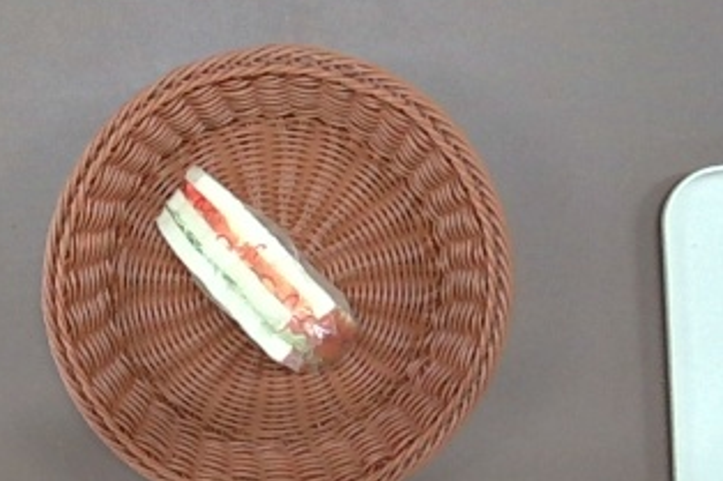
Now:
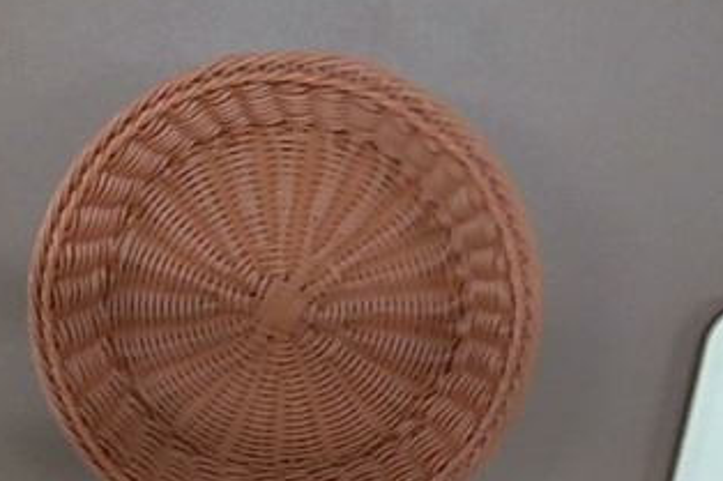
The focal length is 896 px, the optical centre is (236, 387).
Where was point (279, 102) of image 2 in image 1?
[228, 100]
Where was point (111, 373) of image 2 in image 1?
[135, 383]
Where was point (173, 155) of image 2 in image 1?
[145, 172]
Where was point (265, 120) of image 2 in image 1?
[220, 121]
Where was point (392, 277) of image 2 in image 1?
[366, 233]
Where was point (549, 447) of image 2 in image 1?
[548, 355]
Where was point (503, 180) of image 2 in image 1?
[441, 117]
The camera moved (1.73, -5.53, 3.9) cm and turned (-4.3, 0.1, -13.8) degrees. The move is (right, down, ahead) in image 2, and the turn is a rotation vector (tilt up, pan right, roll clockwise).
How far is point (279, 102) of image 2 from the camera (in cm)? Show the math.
Same point in image 1: (228, 100)
Lens distortion: small
Without the rotation = (228, 100) rotated by (4.3, -0.1, 13.8) degrees = (305, 31)
Parallax in y = 31 - 102 = -71 px
Pixels from centre = 31 - 387 = -356 px
Depth = (focal length · move down - pixels from centre · move ahead) / parallax = (896 · (-5.53) - (-356) · 3.9) / (-71) = (-4954.88 - (-1388.4)) / (-71) = -3566.48 / (-71) = 50.2 cm
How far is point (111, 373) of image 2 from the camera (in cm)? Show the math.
Same point in image 1: (135, 383)
Lens distortion: small
Without the rotation = (135, 383) rotated by (4.3, -0.1, 13.8) degrees = (145, 292)
Parallax in y = 292 - 373 = -81 px
Pixels from centre = 292 - 387 = -95 px
Depth = (focal length · move down - pixels from centre · move ahead) / parallax = (896 · (-5.53) - (-95) · 3.9) / (-81) = (-4954.88 - (-370.5)) / (-81) = -4584.38 / (-81) = 56.6 cm
